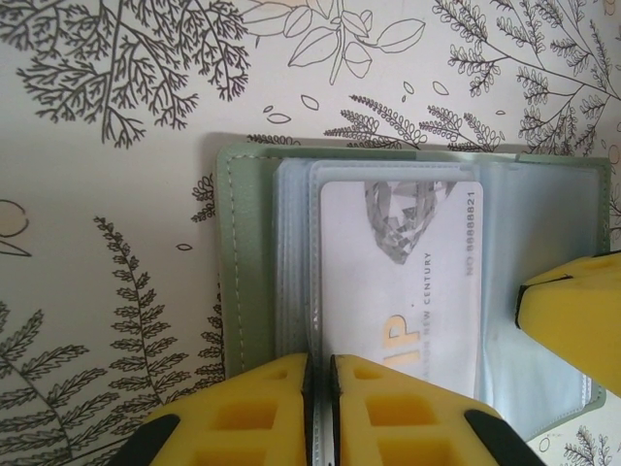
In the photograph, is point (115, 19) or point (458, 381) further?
point (458, 381)

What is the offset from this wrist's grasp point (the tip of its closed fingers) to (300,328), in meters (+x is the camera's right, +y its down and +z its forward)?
(-0.005, -0.011, 0.000)

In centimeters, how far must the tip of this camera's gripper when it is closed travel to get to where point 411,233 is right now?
4.3

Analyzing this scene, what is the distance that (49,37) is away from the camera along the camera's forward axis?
0.074 metres

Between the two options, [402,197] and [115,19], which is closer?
[115,19]

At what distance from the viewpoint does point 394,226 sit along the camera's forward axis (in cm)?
10.0

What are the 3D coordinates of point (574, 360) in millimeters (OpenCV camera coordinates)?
(76, 37, 109)

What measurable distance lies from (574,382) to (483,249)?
0.079 metres

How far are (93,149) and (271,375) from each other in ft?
0.196

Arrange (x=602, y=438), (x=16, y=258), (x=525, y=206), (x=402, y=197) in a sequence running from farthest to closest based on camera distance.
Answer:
(x=602, y=438) > (x=525, y=206) > (x=402, y=197) > (x=16, y=258)

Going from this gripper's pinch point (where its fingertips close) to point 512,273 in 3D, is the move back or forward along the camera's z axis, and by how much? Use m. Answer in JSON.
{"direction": "forward", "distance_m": 0.036}

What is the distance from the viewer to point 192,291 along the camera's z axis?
3.44 inches

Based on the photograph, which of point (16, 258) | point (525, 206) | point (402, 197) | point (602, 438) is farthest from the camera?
point (602, 438)

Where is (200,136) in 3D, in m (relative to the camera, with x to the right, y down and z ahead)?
(-0.026, -0.023, 0.087)

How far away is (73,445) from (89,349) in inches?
0.78

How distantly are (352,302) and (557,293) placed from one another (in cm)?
6.6

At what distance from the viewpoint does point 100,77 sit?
7.8 cm

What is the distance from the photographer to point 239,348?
92 mm

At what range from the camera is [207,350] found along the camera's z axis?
0.293ft

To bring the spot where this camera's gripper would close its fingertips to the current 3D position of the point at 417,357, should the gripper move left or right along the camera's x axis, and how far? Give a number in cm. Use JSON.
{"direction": "right", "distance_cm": 2.7}

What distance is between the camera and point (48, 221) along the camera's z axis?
74 mm

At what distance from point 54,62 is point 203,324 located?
0.063 meters

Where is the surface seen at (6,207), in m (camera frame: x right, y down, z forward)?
(-0.059, -0.005, 0.071)

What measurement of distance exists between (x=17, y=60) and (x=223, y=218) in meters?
0.049

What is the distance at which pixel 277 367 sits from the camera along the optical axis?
0.082m

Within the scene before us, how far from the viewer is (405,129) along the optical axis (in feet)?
0.375

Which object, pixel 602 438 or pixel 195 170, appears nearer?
pixel 195 170
